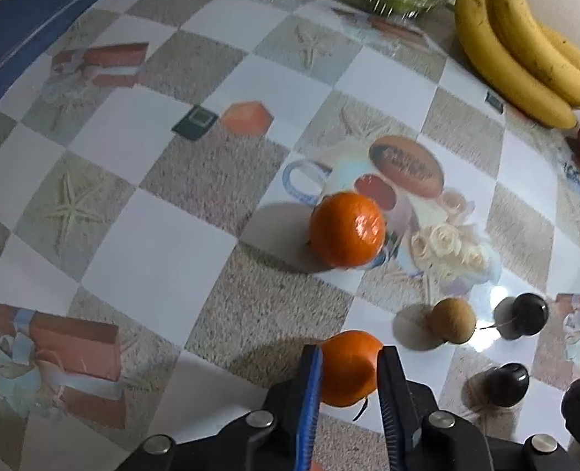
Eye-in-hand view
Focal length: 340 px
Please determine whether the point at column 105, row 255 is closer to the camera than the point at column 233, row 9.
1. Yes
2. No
1
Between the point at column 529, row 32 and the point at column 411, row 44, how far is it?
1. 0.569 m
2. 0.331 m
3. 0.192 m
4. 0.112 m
4
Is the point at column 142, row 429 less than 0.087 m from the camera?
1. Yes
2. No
2
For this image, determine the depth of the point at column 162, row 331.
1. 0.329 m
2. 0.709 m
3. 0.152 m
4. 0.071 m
3
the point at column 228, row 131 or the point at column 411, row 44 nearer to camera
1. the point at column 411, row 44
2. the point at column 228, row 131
2
